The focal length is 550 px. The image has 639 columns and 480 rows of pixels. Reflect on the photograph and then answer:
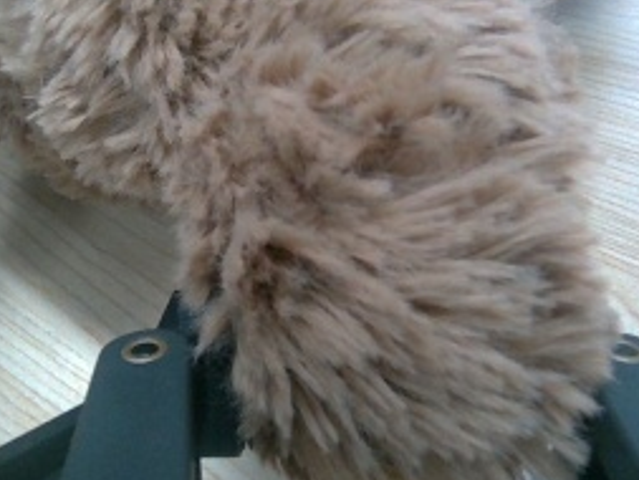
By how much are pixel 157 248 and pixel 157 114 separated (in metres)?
0.091

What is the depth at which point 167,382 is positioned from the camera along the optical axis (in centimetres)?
6.8

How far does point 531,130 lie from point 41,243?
0.498ft

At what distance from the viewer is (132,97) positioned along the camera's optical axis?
7.5cm

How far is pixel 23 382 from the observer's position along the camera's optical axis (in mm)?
139

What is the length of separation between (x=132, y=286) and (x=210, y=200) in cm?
9.4

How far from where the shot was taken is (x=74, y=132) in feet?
0.259

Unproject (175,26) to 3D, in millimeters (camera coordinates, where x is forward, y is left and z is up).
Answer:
(73, 19, 29)

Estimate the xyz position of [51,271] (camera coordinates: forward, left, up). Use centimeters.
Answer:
(16.0, 7.9, -0.9)

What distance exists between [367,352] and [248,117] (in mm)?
32

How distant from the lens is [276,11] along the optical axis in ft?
0.231

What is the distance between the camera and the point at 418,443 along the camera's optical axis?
0.199ft

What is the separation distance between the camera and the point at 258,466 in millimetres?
115

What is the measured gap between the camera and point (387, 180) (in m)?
0.064

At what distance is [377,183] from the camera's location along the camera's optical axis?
0.064 meters

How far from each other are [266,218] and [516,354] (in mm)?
33

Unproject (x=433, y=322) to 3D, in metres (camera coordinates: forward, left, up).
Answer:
(0.061, -0.012, -0.009)

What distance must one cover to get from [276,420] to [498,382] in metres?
0.025
